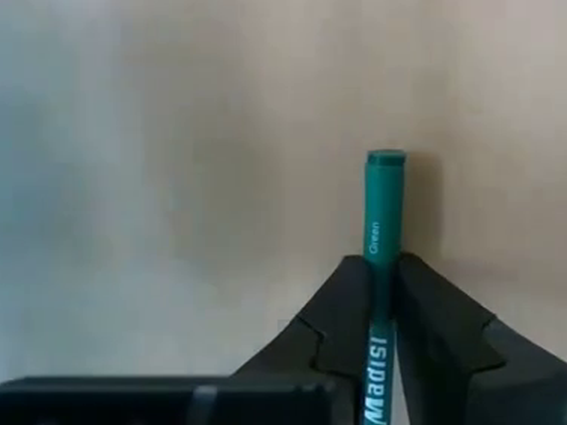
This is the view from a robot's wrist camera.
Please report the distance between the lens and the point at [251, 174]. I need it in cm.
11.1
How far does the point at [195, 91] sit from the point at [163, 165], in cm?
1.9
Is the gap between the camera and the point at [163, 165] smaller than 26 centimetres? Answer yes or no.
yes
